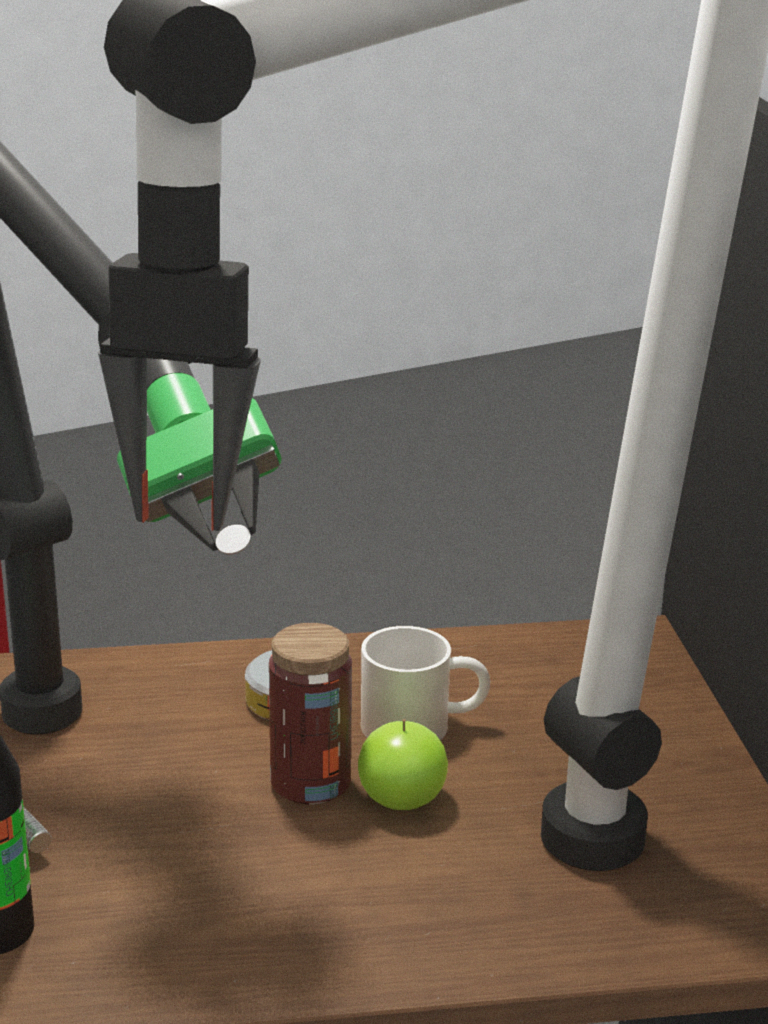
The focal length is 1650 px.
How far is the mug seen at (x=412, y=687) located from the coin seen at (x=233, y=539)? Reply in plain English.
Somewhere around 1.1ft.
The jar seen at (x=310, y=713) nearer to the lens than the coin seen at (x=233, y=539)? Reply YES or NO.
NO.
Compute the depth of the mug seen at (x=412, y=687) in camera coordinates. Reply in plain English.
The depth is 4.7ft.
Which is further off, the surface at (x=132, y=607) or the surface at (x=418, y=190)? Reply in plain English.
That would be the surface at (x=418, y=190).
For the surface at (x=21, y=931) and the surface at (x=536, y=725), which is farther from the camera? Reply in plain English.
The surface at (x=536, y=725) is the farther one.
